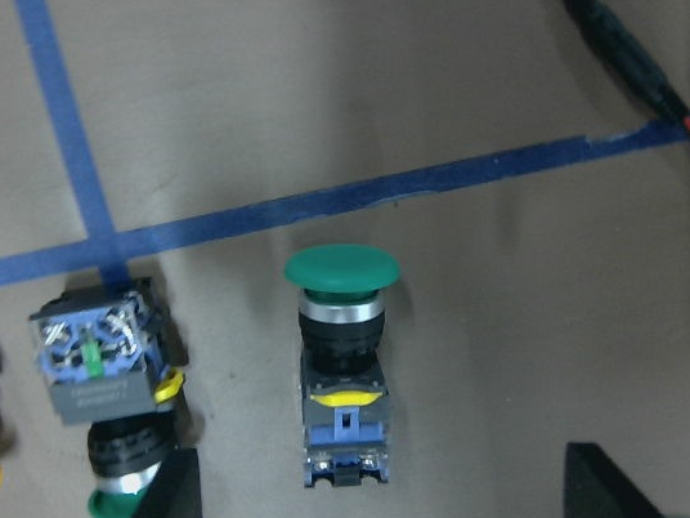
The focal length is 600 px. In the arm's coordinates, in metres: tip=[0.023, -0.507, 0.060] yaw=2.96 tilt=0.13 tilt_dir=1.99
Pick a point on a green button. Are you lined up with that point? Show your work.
Green button: pixel (340, 268)
Going straight down, the gripper lands at: (361, 400)
Error right in the image: about -0.005 m
Error up in the image: about 0.043 m
Image right, in the arm's axes = (cos(yaw), sin(yaw)) = (cos(2.96), sin(2.96)) = (-0.984, 0.181)
Image up, in the arm's axes = (-sin(yaw), cos(yaw)) = (-0.181, -0.984)
Move = error right * image right + error up * image up = -0.005 * (-0.984, 0.181) + 0.043 * (-0.181, -0.984) = (-0.003, -0.043) m
New position = tip + move = (0.023, -0.507) + (-0.003, -0.043) = (0.020, -0.550) m
Distance to move = sqrt((-0.003)^2 + (-0.043)^2) = 0.043 m
Lined up (within 0.02 m)? 0.043 >= 0.02, so no
